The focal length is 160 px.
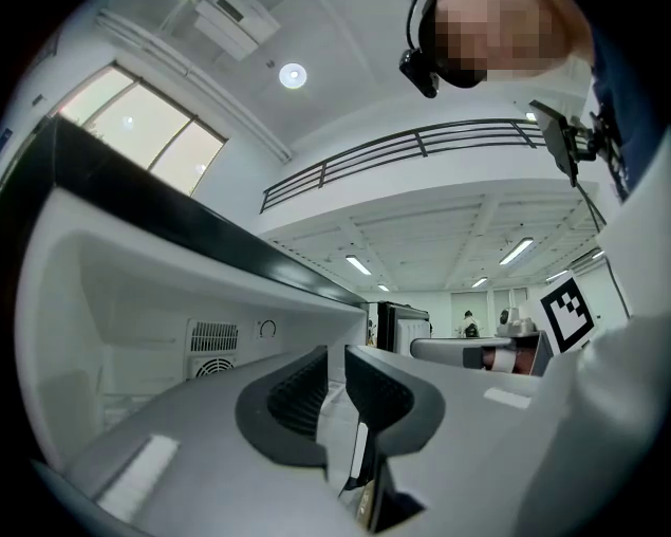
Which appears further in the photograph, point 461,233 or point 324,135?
point 324,135

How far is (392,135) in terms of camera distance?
6.205 feet

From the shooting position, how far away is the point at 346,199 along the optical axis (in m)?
1.790

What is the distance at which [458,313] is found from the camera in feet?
15.684

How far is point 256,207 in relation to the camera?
295.8 centimetres

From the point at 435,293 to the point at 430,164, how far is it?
5.176m

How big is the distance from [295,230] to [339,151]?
168.3cm

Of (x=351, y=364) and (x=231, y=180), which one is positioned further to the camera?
(x=231, y=180)

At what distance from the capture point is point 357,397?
3.49 inches

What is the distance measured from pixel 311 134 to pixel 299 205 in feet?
7.407

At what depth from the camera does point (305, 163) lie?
9.604ft

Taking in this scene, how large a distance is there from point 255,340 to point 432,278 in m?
4.971

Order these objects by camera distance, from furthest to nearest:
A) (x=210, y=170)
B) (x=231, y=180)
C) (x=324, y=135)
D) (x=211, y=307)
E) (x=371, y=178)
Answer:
(x=324, y=135) > (x=231, y=180) > (x=210, y=170) > (x=371, y=178) > (x=211, y=307)

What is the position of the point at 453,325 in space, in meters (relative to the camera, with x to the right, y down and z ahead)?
(4.181, 2.006, 4.706)

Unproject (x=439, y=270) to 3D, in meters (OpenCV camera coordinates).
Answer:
(2.658, 0.042, 3.675)

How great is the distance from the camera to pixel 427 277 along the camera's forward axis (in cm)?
426.4

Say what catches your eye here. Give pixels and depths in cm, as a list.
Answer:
- vent (213,337): 21.7 cm

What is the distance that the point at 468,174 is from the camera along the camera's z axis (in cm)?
111.9
